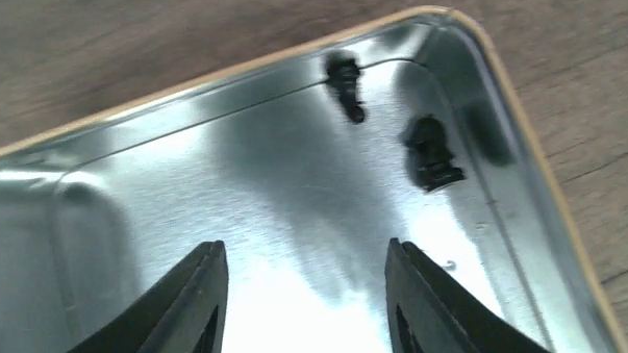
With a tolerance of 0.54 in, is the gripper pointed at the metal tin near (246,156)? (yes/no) No
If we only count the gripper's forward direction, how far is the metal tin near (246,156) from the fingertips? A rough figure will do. 3 in
